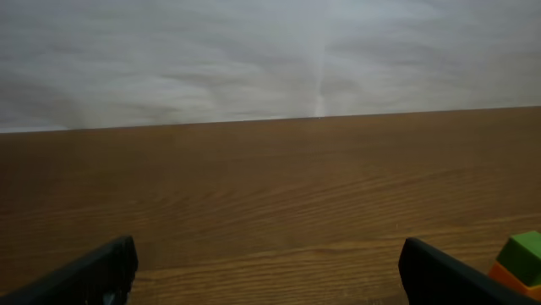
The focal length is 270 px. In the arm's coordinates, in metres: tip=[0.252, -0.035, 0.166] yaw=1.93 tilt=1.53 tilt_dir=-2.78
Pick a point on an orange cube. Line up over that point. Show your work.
Orange cube: pixel (517, 280)
Spot straight below the gripper: below the picture
Error right in the picture ≈ 0.195 m
Error up in the picture ≈ 0.074 m
Picture right, in the arm's axes = (cos(yaw), sin(yaw)) = (cos(1.93), sin(1.93)) = (-0.352, 0.936)
Picture up, in the arm's axes = (-sin(yaw), cos(yaw)) = (-0.936, -0.352)
Move = error right * picture right + error up * picture up = 0.195 * (-0.352, 0.936) + 0.074 * (-0.936, -0.352) = (-0.138, 0.156) m
New position = tip + move = (0.252, -0.035) + (-0.138, 0.156) = (0.114, 0.121) m
Length of the move = sqrt((-0.138)^2 + 0.156^2) = 0.208 m
Lined up already (within 0.02 m)? 0.208 >= 0.02, so no
